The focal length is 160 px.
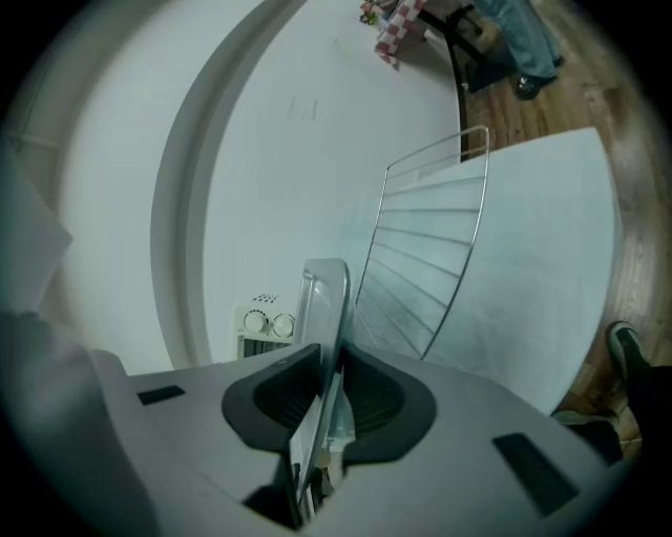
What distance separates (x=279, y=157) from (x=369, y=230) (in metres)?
0.502

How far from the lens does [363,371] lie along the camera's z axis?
0.077 meters

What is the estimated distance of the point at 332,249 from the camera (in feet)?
2.169

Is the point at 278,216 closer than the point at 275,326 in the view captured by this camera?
No

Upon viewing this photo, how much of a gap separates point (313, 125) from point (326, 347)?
2.604 feet

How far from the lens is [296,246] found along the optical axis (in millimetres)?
637

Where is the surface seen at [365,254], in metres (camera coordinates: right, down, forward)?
(0.069, -0.028, 0.360)

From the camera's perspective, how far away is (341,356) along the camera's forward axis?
96mm

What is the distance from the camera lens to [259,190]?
0.567 meters

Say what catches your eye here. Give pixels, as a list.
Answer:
- wire rack (425, 252)
- tray (319, 309)

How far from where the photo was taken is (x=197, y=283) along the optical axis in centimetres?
58.6

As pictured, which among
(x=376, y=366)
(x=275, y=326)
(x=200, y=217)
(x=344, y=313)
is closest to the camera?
(x=376, y=366)

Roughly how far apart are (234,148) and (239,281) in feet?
1.864

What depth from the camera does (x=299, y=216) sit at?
0.617 metres

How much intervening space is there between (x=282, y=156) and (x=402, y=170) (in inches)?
20.54

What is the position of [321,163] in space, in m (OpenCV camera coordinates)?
(-0.057, -0.425, 0.584)

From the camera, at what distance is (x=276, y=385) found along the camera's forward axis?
0.060 metres

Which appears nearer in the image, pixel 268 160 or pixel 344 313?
pixel 344 313
